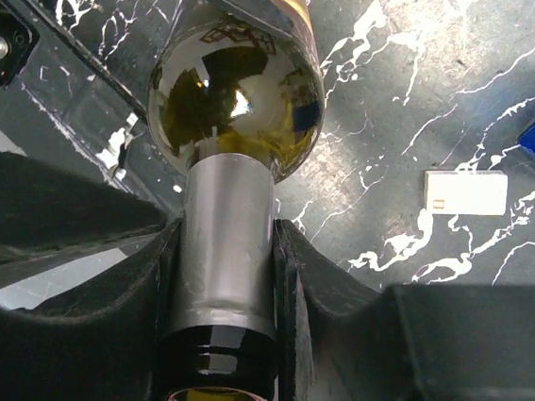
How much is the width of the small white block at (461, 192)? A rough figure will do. 3 centimeters wide.
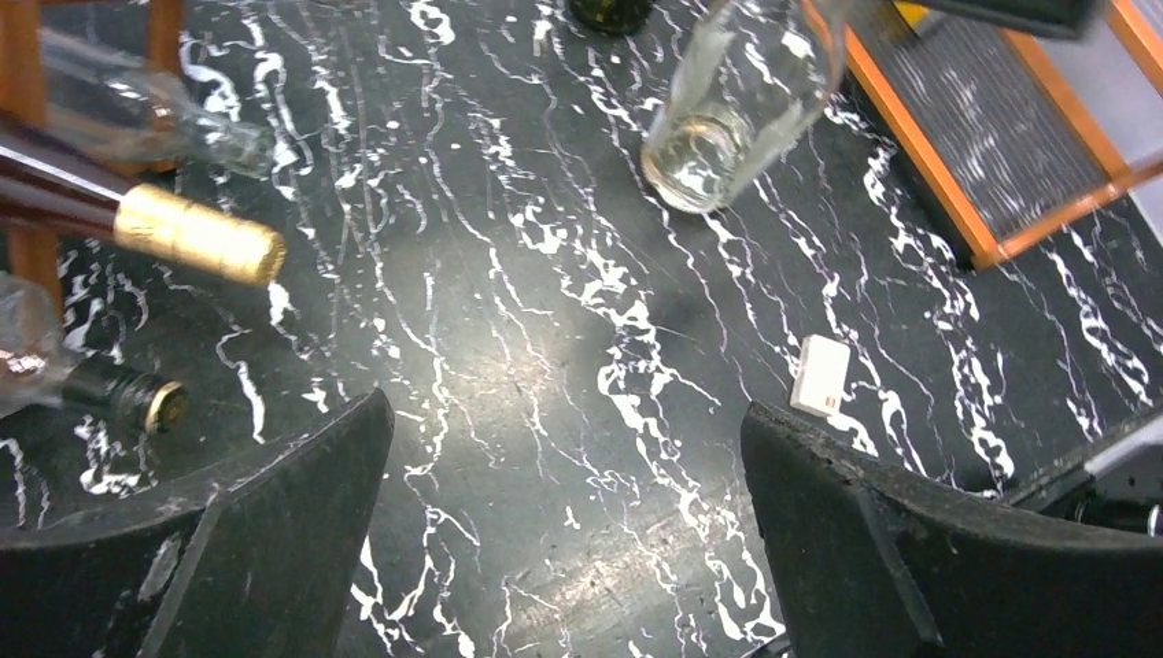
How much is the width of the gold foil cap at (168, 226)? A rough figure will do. 3 centimeters wide.
